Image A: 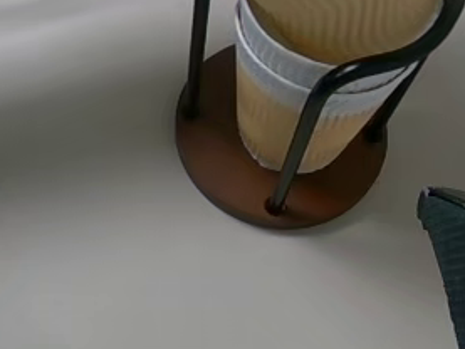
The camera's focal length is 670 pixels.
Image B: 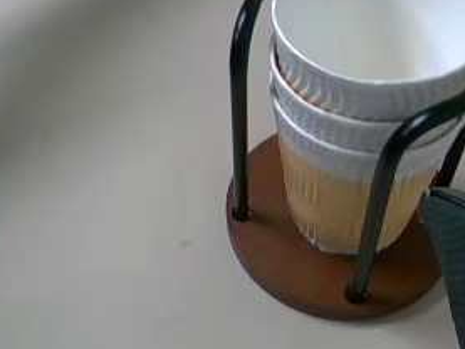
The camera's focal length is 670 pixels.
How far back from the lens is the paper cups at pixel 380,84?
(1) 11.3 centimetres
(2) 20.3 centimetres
(2) 20.3 centimetres
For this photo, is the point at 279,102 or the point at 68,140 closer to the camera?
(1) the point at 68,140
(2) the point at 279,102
(2) the point at 279,102
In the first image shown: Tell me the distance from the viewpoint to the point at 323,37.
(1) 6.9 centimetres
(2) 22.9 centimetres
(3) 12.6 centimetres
(2) 22.9 centimetres
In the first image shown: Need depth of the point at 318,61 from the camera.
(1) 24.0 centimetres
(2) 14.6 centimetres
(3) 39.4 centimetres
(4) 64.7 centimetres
(1) 24.0 centimetres
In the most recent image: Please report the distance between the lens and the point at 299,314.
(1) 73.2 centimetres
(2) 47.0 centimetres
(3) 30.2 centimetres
(3) 30.2 centimetres
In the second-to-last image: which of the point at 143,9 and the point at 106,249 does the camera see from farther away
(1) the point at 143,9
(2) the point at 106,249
(1) the point at 143,9
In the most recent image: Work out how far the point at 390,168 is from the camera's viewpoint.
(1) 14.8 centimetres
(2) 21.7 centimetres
(2) 21.7 centimetres
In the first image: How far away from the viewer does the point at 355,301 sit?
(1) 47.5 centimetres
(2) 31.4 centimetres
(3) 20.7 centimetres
(2) 31.4 centimetres
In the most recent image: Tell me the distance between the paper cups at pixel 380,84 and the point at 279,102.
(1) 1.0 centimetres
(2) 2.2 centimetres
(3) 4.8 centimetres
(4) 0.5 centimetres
(3) 4.8 centimetres
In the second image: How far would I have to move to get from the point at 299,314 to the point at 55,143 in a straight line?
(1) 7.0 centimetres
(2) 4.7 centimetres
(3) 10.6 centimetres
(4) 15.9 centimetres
(4) 15.9 centimetres
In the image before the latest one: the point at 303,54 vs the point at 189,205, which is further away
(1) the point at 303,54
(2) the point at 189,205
(2) the point at 189,205
